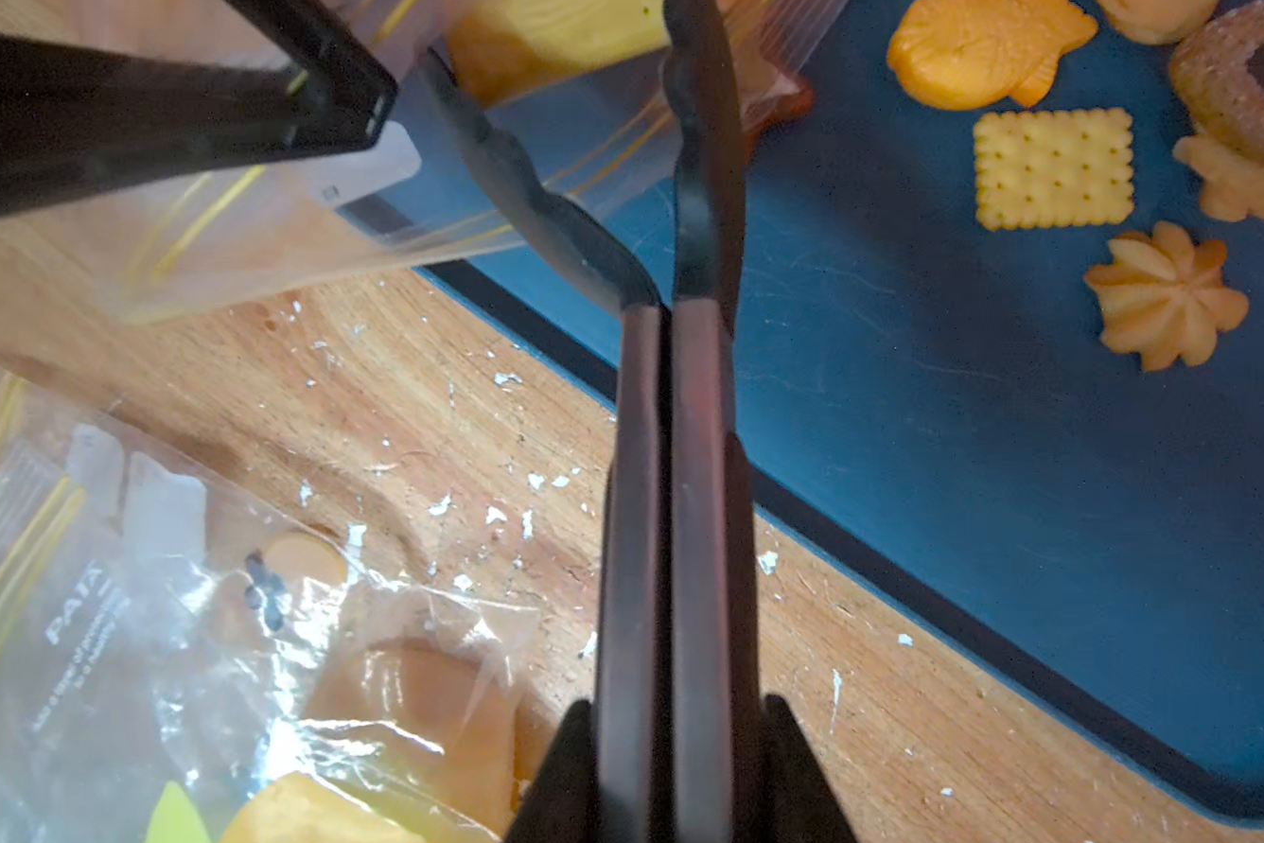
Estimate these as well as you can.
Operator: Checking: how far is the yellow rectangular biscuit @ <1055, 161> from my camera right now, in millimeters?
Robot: 195 mm.
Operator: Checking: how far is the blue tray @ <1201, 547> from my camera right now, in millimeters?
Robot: 204 mm.
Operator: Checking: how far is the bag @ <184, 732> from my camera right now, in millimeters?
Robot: 169 mm.
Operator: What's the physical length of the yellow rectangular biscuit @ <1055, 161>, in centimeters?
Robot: 4.8 cm.
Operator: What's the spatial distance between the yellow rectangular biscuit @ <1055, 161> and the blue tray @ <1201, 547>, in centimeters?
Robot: 12.5 cm.
